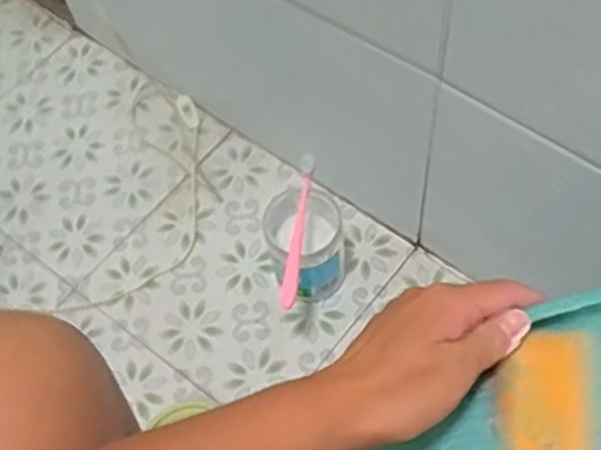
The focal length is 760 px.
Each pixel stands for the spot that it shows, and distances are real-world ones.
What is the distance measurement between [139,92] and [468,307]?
0.79m

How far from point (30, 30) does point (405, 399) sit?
0.97 meters

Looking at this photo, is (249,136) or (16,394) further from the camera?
(249,136)

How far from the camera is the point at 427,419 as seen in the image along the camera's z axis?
348 mm

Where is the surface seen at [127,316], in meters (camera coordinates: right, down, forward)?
(-0.208, 0.112, 0.916)

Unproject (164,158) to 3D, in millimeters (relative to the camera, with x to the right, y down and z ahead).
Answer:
(-180, -87, 1022)

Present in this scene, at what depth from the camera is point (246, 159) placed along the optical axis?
3.290 ft

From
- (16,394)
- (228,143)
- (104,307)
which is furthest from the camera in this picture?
(228,143)

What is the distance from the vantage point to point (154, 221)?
97.1 centimetres

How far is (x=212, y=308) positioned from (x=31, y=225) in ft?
0.89

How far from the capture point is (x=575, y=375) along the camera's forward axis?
1.176ft

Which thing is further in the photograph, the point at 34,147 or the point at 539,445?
the point at 34,147

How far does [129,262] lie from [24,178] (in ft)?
0.65

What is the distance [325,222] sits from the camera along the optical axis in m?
0.89

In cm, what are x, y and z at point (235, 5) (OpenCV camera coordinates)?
(-8.1, -27.9, 99.9)

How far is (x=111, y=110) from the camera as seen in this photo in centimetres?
106.4

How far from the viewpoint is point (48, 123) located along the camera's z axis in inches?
41.50

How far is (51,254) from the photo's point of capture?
96.2cm

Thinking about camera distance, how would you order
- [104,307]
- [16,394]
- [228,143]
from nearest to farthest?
[16,394]
[104,307]
[228,143]

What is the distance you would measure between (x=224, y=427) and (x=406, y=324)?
0.10 m

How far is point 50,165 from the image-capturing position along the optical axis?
3.356ft

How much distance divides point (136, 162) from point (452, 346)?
74.0cm
